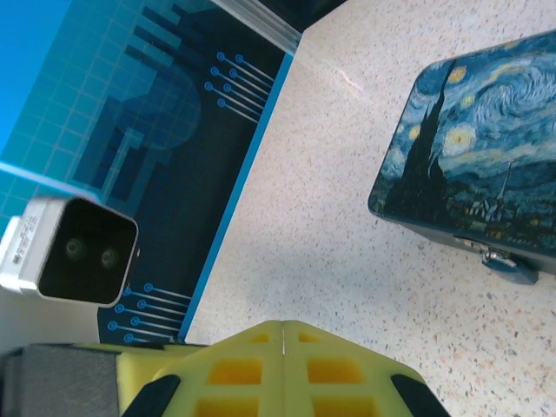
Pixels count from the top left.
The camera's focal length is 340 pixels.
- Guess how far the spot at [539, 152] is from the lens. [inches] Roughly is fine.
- 7 inches
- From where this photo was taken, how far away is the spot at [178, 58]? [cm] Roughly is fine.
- 70 centimetres
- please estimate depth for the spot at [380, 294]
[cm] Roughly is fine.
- 32 centimetres
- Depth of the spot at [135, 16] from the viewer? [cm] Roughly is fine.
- 66 centimetres
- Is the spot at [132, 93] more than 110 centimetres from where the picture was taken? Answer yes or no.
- No
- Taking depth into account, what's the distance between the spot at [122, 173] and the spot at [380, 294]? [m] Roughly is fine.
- 0.56 metres
